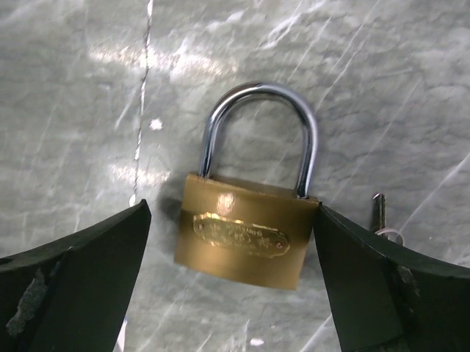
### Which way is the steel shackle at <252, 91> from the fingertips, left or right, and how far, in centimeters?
1.1 cm right

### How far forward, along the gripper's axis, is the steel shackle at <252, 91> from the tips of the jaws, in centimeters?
4.1 cm

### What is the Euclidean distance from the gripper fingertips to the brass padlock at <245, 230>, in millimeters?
16 mm

